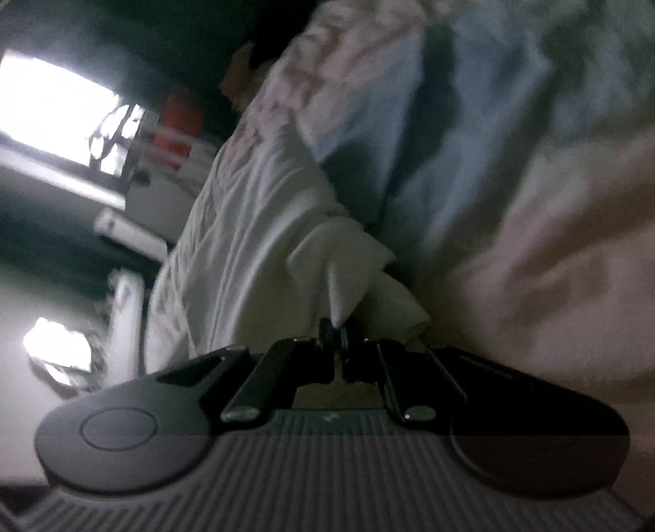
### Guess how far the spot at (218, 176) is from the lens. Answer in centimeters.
47.7 centimeters

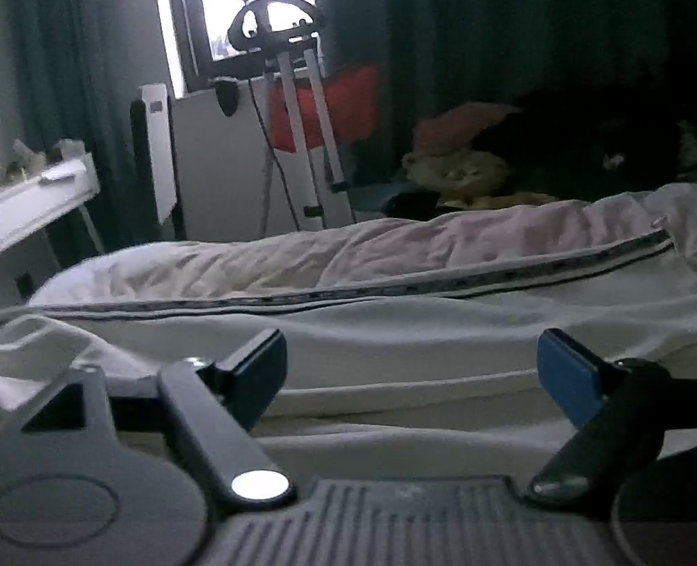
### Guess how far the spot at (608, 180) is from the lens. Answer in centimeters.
100.0 centimeters

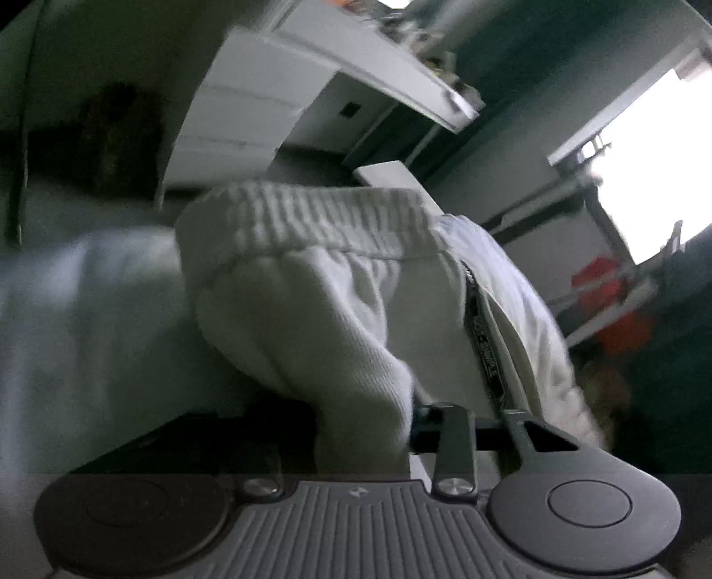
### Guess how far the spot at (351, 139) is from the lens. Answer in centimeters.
168.0 centimeters

